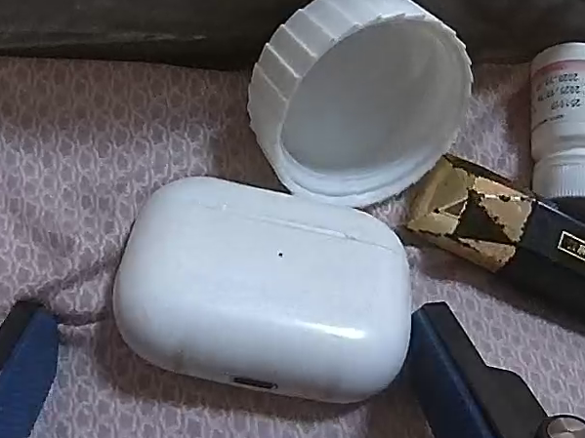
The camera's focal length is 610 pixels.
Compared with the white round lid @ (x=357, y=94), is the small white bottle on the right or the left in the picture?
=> Right.
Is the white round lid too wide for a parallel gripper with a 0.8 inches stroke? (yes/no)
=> Yes.
